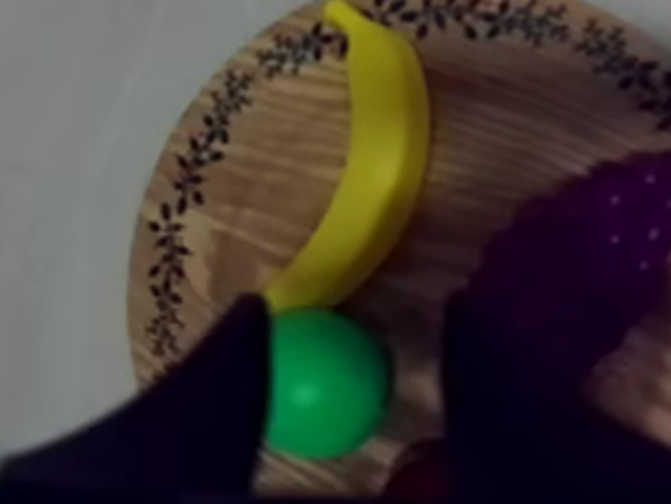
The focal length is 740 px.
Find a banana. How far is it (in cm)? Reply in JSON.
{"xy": [347, 247], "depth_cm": 30.6}
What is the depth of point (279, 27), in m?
0.355
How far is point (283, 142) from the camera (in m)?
0.352
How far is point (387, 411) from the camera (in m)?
0.327
